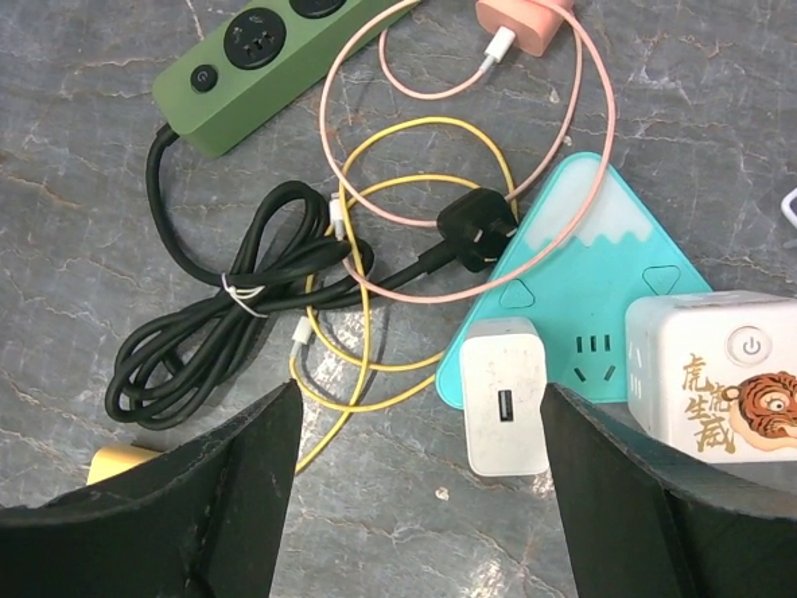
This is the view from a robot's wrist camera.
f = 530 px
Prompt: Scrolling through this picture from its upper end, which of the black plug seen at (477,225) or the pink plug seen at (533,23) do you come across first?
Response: The pink plug.

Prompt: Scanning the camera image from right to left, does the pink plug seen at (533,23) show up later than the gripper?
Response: No.

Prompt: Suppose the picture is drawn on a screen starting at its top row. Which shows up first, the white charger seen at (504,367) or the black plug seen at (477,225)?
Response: The black plug.

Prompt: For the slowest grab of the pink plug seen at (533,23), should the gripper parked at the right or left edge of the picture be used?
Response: Left.

